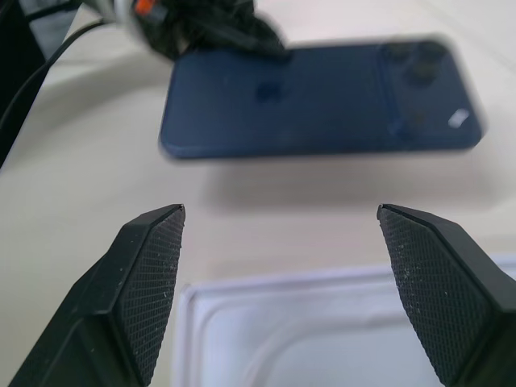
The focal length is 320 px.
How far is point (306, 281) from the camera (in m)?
0.162
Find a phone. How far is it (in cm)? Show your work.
Location: (395, 96)
Edge pixels: (166, 105), (467, 93)
Span in pixels = sqrt((467 - 166)^2 + (105 - 93)^2) = 301 px
Physical span ≈ 16.2 cm
Depth = focal length * physical span / span in pixels = 320 * 16.2 / 301 = 17.2 cm
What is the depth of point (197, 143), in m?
0.163
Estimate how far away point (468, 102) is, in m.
0.165
